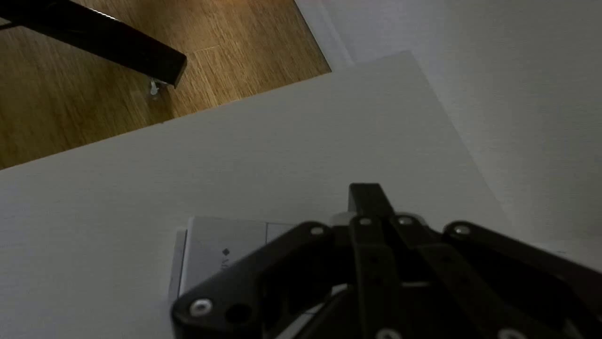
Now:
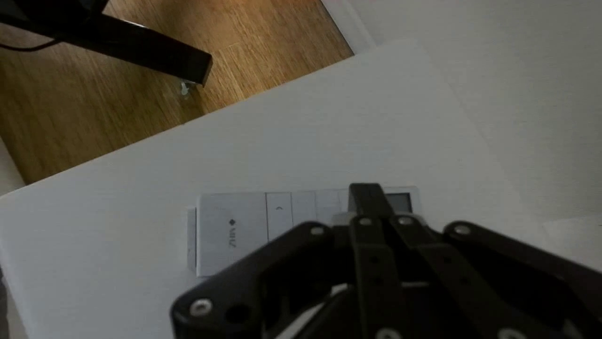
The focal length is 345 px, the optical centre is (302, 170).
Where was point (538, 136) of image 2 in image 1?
[504, 163]
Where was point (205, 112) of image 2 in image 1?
[174, 114]
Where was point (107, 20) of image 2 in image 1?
[74, 7]
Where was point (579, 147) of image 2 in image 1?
[542, 176]
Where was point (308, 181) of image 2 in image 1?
[293, 196]
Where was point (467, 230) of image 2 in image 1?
on the gripper
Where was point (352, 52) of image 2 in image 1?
[329, 68]
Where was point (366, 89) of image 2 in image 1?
[358, 102]
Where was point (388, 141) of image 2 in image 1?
[379, 158]
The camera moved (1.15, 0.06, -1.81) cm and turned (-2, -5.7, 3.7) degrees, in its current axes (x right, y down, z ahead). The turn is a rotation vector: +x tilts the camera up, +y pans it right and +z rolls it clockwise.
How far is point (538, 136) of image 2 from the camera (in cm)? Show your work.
In image 1: (504, 163)
Lens distortion: small
Without the rotation = (504, 163) rotated by (2, 5.7, -3.7) degrees = (552, 135)
Shift in x = 552 − 538 = 14 px
Pixels from centre = 552 − 302 = 250 px
Depth = (focal length × move right − pixels from centre × move ahead) / shift = (345 × 1.15 − 250 × (-1.81)) / 14 = (396.75 − (-452.5)) / 14 = 849.25 / 14 = 60.7 cm
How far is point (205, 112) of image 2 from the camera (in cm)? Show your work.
In image 1: (174, 114)
Lens distortion: small
Without the rotation = (174, 114) rotated by (2, 5.7, -3.7) degrees = (208, 111)
Shift in x = 208 − 205 = 3 px, too small to triangulate
Estimated depth ≈ 86.3 cm
